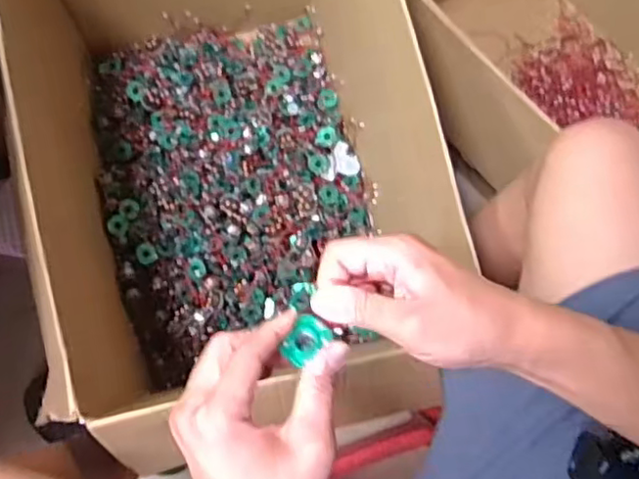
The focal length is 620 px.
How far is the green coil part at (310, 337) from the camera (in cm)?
38.2
